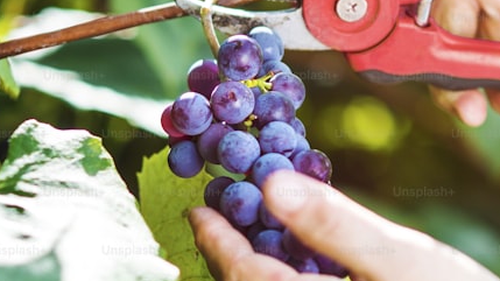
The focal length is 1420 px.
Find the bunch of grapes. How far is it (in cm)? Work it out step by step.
Position in the image: (246, 139)
Edges: (220, 46), (297, 269)
Span in the image = sqrt((297 - 220)^2 + (269 - 46)^2) = 236 px
True span: about 8.8 cm
Depth = focal length * true span / span in the image = 1420 * 8.8 / 236 = 52.9 cm
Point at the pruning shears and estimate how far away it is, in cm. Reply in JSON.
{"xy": [399, 4], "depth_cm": 60.5}
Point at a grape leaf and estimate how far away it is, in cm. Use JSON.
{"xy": [23, 229], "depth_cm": 48.1}
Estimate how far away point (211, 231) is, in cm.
51.4
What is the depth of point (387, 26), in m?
0.608
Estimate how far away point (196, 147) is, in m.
0.541
